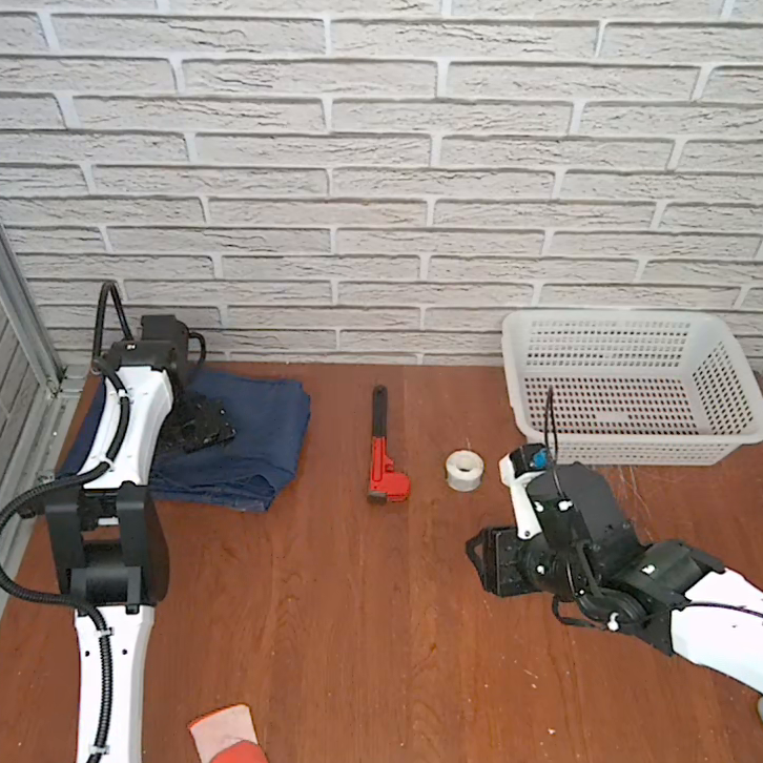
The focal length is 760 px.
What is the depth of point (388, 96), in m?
0.936
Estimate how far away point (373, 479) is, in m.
1.087
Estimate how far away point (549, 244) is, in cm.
110.9
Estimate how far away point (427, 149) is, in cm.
99.1
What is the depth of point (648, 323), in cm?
120.6
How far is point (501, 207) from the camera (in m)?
1.060
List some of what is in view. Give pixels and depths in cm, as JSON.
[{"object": "white tape roll", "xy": [466, 471], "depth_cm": 109.9}, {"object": "red black pipe wrench", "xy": [387, 483], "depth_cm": 108.9}]
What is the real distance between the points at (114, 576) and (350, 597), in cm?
34.9
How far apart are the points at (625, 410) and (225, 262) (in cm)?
65.7
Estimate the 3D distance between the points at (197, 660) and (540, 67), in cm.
82.6
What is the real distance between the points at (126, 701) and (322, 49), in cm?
74.3
